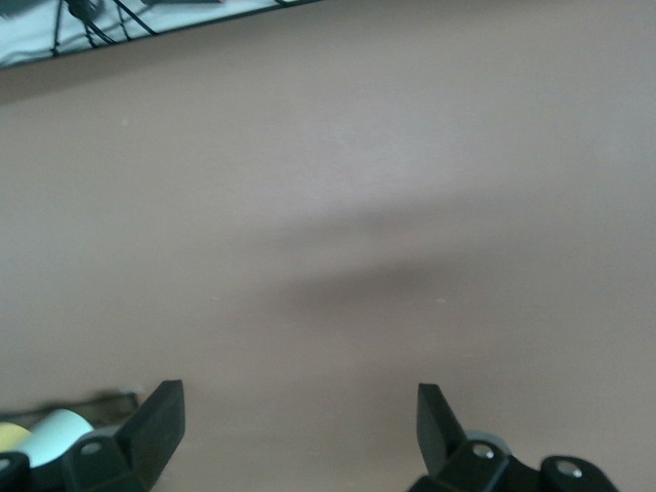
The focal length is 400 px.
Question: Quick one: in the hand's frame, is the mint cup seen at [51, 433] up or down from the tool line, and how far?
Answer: Down 17.6 cm

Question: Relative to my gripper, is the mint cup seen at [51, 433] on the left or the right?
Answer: left

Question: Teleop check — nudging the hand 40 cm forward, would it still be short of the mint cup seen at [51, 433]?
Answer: No

